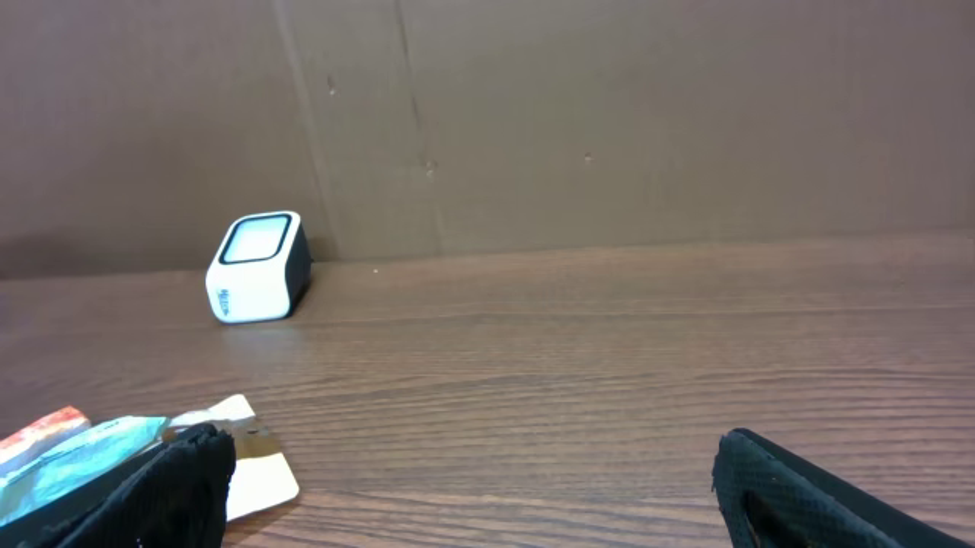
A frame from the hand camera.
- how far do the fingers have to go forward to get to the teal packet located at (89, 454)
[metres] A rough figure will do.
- 0.16 metres
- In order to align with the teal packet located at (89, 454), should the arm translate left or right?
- left
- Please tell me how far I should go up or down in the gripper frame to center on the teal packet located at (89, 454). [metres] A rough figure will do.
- down by 0.16 metres
